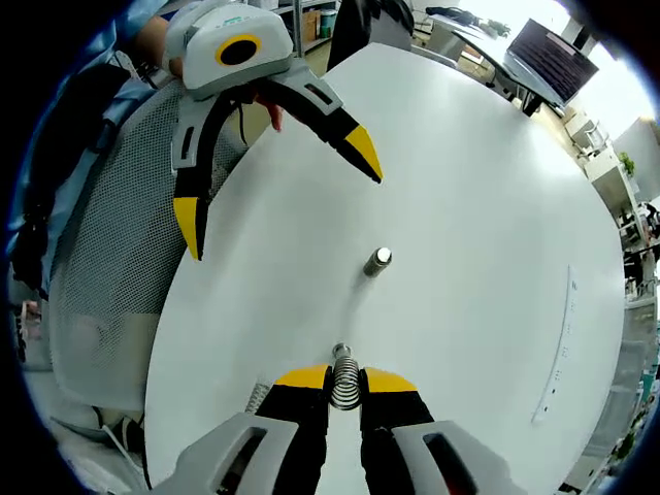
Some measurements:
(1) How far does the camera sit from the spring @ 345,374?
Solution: The depth is 99 millimeters.
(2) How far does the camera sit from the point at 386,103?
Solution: The depth is 285 millimeters.
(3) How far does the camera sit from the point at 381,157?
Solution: The depth is 256 millimeters.
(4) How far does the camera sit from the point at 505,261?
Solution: The depth is 233 millimeters.
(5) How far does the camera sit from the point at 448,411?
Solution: The depth is 190 millimeters.
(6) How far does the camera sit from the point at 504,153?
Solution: The depth is 282 millimeters.
